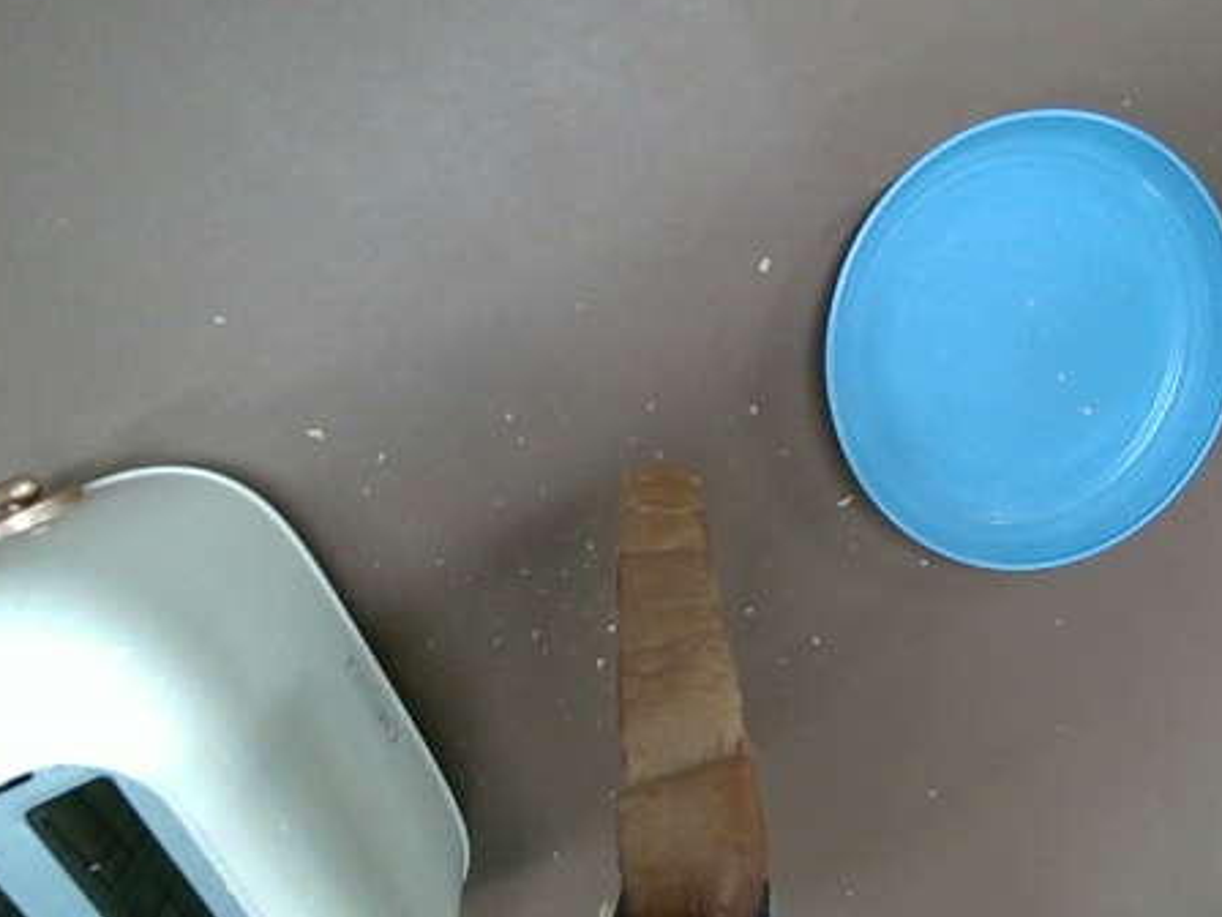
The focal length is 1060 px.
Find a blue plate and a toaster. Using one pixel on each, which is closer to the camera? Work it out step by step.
Blue plate: pixel (1032, 361), depth ≈ 48.0 cm
Toaster: pixel (170, 831), depth ≈ 29.1 cm
Depths: 29.1 < 48.0
Answer: toaster
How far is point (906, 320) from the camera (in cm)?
46.2
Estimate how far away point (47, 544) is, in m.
0.314
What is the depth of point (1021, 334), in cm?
47.5
